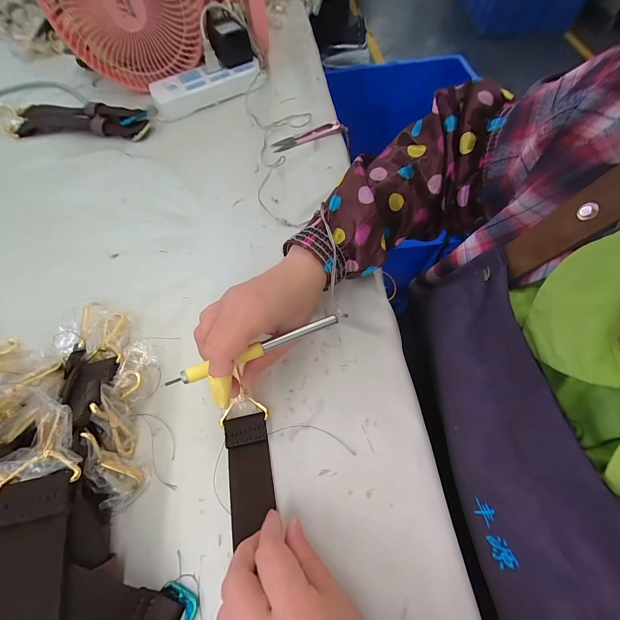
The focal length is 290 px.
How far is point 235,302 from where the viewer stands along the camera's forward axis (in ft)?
0.72

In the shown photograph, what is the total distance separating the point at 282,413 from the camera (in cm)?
26.2

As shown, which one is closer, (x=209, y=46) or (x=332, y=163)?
(x=332, y=163)

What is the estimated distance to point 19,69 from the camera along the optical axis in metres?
0.64

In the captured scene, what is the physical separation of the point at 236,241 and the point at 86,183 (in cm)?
25.4

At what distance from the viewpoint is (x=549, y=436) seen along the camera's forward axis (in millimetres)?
172

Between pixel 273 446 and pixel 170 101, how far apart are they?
55.9 cm

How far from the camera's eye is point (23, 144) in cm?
46.7

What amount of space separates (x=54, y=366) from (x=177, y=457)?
0.14m

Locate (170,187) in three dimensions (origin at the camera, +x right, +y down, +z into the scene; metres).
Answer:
(-0.195, -0.171, 0.410)

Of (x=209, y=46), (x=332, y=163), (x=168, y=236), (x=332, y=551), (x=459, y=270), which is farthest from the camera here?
(x=209, y=46)

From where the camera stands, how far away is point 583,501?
156 mm

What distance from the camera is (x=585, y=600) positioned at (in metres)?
0.15

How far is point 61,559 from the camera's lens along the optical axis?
0.18 meters

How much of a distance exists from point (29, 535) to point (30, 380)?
0.12 meters

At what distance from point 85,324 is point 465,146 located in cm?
39.8

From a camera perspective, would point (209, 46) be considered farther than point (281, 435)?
Yes

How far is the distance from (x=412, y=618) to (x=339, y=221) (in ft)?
0.98

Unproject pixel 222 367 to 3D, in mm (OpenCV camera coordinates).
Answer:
(-59, 40, 199)

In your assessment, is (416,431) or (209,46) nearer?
(416,431)

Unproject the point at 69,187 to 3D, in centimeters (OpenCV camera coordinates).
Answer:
(-34.7, -17.7, 42.1)

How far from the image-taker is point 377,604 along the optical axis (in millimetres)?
204

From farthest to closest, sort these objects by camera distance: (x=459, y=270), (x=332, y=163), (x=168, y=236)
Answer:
(x=332, y=163), (x=168, y=236), (x=459, y=270)
